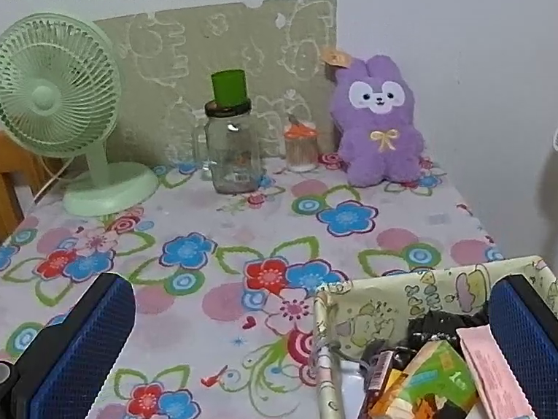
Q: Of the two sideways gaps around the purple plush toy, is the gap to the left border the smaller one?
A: no
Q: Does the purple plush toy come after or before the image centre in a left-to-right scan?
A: after
